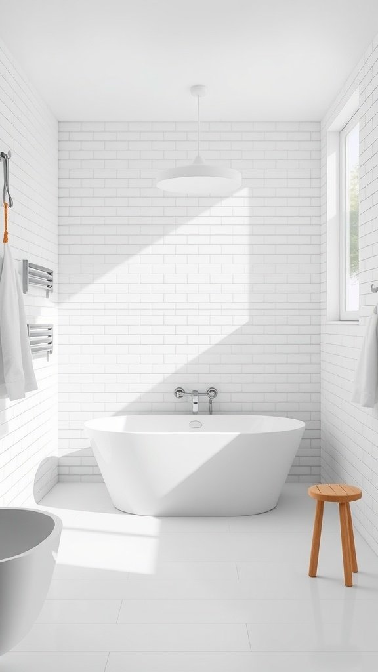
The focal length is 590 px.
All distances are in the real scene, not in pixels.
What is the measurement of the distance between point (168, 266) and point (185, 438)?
1.73 m

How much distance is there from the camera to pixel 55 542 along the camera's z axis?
222 cm

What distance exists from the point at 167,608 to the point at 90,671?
24.1 inches

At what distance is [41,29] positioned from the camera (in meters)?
3.56

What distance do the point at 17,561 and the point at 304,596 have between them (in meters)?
1.66

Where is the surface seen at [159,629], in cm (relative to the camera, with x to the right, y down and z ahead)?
(-14, 135, 272)

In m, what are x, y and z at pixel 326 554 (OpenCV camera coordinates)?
(0.84, 1.34, 3.62)

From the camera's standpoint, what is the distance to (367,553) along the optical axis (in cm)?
364

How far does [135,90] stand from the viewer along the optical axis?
14.8 ft

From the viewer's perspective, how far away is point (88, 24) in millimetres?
3500

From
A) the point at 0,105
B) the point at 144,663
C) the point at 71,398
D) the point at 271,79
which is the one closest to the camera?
the point at 144,663

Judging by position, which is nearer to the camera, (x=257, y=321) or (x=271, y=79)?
(x=271, y=79)

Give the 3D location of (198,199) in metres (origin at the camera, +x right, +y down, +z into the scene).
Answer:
(0.08, -1.21, 5.24)

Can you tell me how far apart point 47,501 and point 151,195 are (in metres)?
2.73

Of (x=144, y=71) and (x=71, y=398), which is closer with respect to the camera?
(x=144, y=71)

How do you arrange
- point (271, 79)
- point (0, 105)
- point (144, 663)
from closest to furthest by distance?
point (144, 663) → point (0, 105) → point (271, 79)

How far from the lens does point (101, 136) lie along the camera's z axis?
523cm

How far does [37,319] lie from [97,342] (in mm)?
764

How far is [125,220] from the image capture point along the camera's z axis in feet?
17.2

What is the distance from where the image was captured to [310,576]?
10.8ft

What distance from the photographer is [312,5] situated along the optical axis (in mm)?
3311

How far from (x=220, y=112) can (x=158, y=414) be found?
2.64m
